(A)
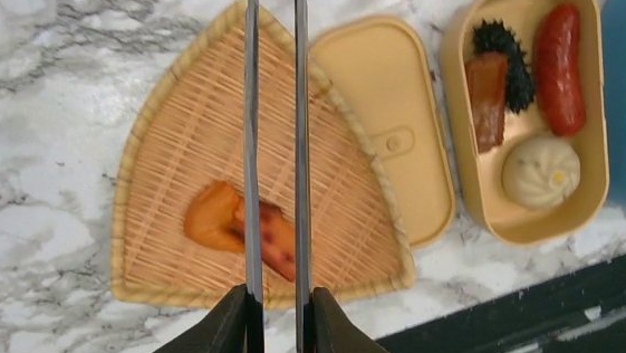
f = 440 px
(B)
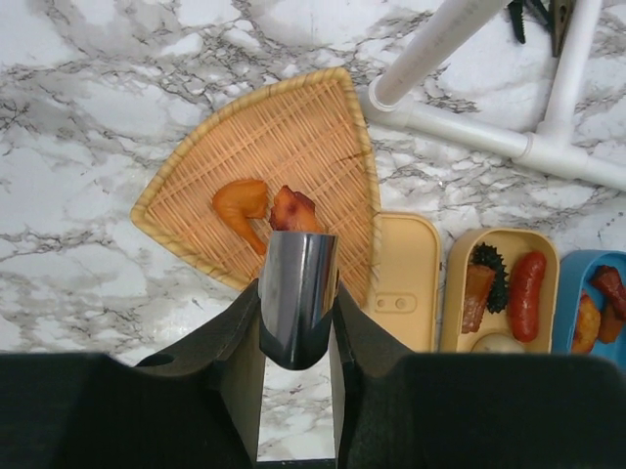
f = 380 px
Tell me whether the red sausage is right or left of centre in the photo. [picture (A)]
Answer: Right
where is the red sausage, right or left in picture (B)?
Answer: Right
